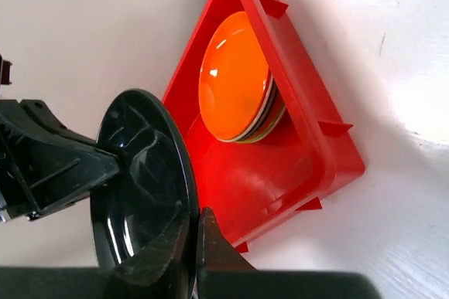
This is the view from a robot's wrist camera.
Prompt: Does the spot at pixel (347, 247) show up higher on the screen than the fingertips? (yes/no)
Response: No.

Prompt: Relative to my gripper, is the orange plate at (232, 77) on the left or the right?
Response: From what I can see, right.

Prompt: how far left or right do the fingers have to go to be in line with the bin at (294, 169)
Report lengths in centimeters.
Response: About 10.4 centimeters to the right.

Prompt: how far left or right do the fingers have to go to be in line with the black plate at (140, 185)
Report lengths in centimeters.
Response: 3.9 centimeters to the left, approximately.

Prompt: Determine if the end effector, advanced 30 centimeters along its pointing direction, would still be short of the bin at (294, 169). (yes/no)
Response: No.

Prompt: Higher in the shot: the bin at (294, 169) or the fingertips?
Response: The bin at (294, 169) is higher in the shot.

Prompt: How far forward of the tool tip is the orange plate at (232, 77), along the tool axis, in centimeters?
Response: Looks like 25.3 centimeters.

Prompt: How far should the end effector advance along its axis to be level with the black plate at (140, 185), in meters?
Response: About 0.041 meters, forward only.

